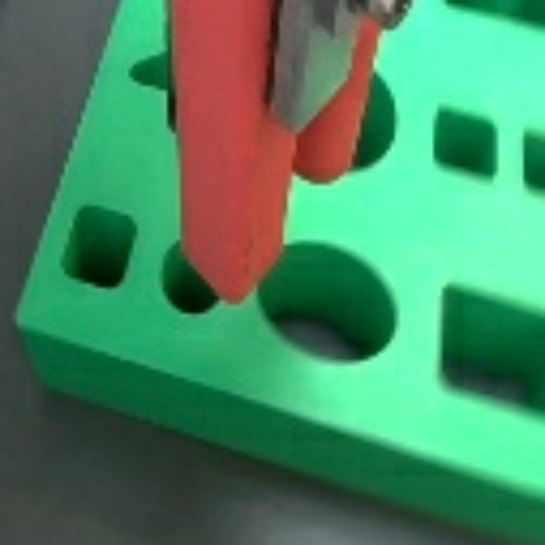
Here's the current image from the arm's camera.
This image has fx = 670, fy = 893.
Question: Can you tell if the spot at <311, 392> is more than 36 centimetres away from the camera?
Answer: no

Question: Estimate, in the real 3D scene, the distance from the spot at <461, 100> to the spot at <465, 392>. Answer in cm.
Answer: 10.1 centimetres

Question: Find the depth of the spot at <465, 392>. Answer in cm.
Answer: 31.9 centimetres

